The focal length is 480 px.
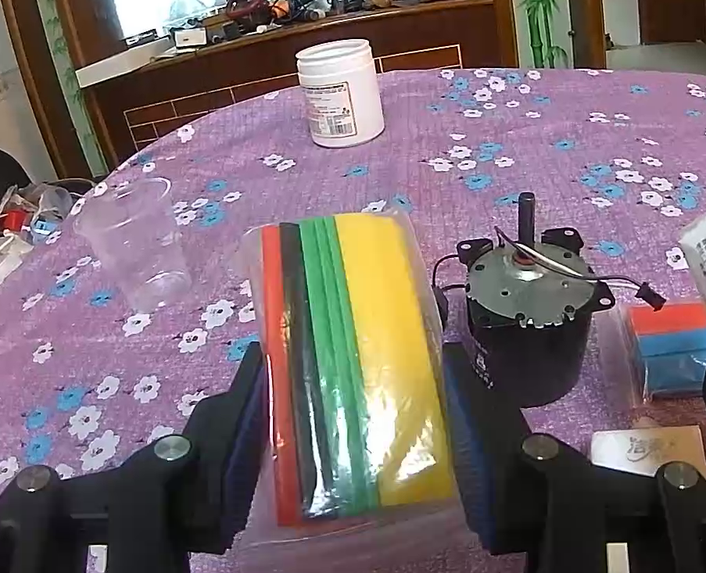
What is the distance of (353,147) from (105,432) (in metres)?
0.38

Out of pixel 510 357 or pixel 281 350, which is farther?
pixel 510 357

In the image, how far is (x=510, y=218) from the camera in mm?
329

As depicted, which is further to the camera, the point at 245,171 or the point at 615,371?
the point at 245,171

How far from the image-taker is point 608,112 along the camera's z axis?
47.2 cm

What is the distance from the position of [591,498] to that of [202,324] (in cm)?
27.1

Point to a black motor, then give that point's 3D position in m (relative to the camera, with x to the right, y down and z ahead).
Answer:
(523, 321), at (0.065, 0.015, 0.177)

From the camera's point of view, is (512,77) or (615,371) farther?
(512,77)

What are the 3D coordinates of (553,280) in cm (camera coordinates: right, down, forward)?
(8.4, -0.1, 19.0)

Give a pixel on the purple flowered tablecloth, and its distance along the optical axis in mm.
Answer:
(515, 141), 447 mm

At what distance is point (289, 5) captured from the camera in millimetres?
1078

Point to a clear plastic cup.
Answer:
[140,243]

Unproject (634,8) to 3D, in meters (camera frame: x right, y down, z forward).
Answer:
(2.757, -2.597, 3.493)

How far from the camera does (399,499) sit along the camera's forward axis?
96 mm

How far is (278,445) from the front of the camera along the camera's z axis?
0.10m

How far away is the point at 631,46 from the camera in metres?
3.62

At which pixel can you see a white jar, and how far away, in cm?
[339,94], 47.3 cm

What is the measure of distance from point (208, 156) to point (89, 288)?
0.805 ft

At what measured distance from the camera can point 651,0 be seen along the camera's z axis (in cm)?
339.3

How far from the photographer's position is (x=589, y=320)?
0.18 meters

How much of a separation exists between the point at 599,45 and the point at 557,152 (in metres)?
0.92
